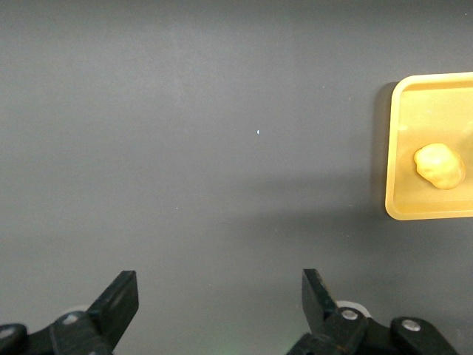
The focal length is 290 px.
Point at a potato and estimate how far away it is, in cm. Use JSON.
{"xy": [439, 166], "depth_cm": 49.3}
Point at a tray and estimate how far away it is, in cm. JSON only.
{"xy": [413, 211], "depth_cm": 55.2}
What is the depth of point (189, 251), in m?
0.595
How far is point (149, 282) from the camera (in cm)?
61.2
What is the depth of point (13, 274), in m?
0.610
